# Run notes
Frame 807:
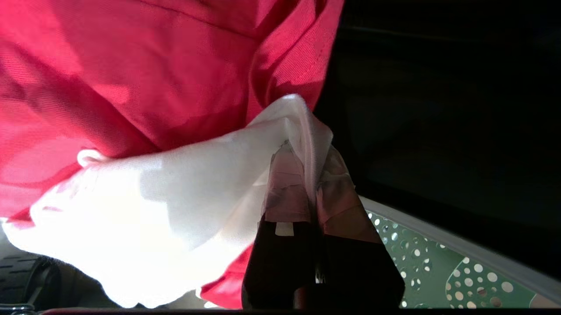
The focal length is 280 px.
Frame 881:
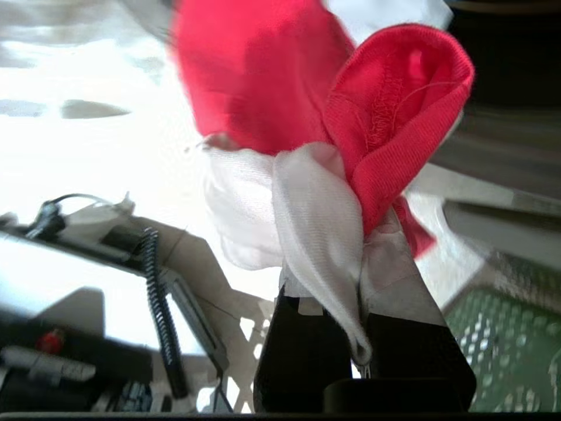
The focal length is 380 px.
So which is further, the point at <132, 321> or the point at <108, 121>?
the point at <108, 121>

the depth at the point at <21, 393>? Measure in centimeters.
approx. 57.4 cm

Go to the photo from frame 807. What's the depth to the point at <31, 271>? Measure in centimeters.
approx. 45.2 cm

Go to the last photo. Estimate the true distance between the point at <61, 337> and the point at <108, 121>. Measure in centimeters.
approx. 41.1 cm

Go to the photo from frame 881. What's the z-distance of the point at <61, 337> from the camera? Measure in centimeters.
approx. 54.3 cm

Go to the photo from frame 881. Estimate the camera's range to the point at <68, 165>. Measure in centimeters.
approx. 76.9 cm

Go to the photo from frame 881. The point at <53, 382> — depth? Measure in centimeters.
approx. 55.9 cm

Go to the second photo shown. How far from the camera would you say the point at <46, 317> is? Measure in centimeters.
approx. 53.7 cm

